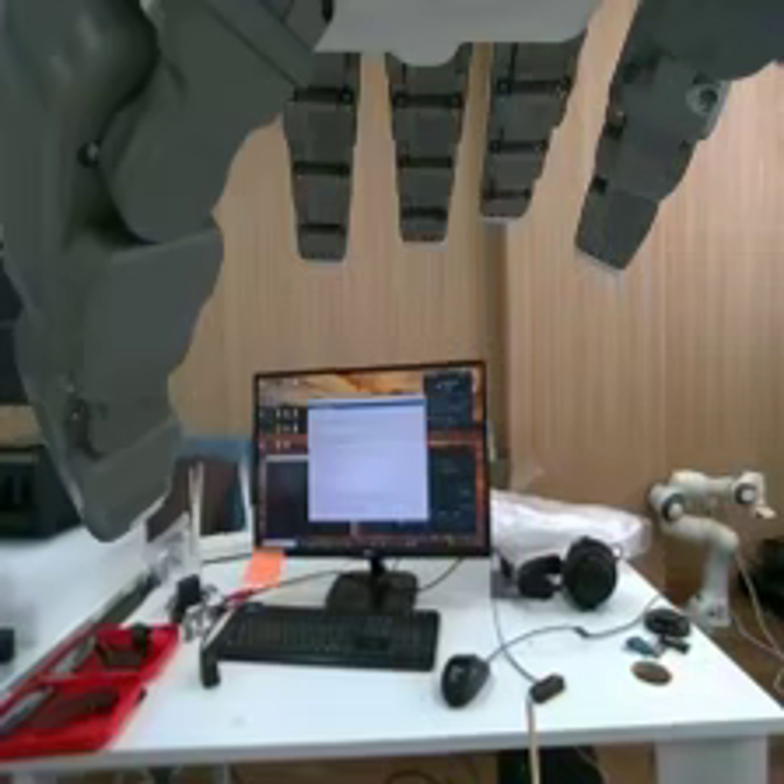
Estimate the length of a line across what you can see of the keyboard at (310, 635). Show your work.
Physical size ≈ 42.1 cm
Endpoints: (223, 630), (436, 643)
Apparent size = sqrt((436 - 223)^2 + (643 - 630)^2) = 213 px
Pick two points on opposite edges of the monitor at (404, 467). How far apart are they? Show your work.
Physical size ≈ 51.0 cm
Endpoints: (258, 472), (485, 465)
Apparent size = sqrt((485 - 258)^2 + (472 - 465)^2) = 227 px
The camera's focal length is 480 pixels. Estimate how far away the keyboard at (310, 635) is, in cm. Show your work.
Distance from the camera = focal length * physical size / apparent size = 480 * 42.1 / 213 = 94.9 cm
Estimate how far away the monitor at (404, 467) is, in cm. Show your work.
Distance from the camera = focal length * physical size / apparent size = 480 * 51.0 / 227 = 107.8 cm
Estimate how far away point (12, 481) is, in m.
1.01
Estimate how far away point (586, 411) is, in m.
2.46
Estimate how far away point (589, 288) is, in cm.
245.6
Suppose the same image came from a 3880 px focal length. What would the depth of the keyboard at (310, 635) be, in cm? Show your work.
Distance from the camera = focal length * physical size / apparent size = 3880 * 42.1 / 213 = 766.9 cm
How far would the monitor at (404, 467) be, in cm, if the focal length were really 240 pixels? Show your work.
Distance from the camera = focal length * physical size / apparent size = 240 * 51.0 / 227 = 53.9 cm
